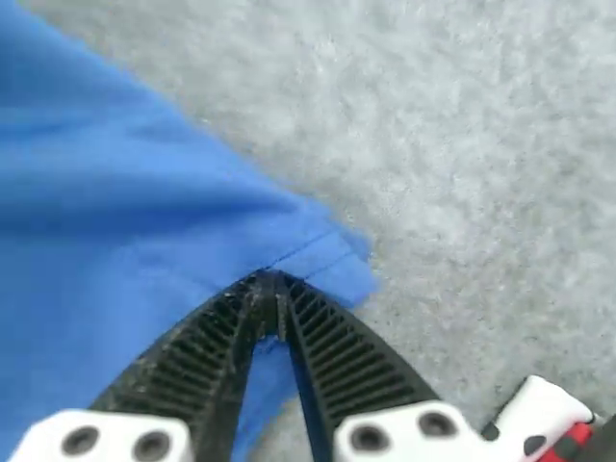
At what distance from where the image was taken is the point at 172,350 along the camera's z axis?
0.095 metres

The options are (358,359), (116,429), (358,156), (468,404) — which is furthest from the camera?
(468,404)

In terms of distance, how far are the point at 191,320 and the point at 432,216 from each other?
0.305 feet

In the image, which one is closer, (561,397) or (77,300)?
(77,300)

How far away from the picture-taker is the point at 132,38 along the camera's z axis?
0.133 meters

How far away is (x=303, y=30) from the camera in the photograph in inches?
5.49

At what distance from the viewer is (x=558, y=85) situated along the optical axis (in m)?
0.155

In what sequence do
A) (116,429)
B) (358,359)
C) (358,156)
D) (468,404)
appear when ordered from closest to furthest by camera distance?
(116,429) → (358,359) → (358,156) → (468,404)

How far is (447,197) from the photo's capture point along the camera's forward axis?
6.14 inches

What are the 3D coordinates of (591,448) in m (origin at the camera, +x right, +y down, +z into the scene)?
(0.099, 0.076, 0.149)

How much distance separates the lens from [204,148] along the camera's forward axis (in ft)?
0.440

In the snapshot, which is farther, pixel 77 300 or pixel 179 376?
pixel 77 300

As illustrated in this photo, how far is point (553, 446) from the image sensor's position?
6.35 inches

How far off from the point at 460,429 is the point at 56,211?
0.120 metres

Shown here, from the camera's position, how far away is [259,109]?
5.58 inches

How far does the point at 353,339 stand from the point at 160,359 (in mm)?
43

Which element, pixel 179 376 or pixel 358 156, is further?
pixel 358 156

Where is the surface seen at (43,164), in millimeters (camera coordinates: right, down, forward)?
(-74, -18, 126)

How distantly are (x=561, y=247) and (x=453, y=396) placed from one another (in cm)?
7.0

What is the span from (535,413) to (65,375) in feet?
0.541

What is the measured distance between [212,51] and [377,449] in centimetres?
11.9

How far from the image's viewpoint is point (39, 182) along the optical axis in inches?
4.98

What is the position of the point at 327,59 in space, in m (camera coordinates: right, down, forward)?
(0.008, -0.054, 0.142)
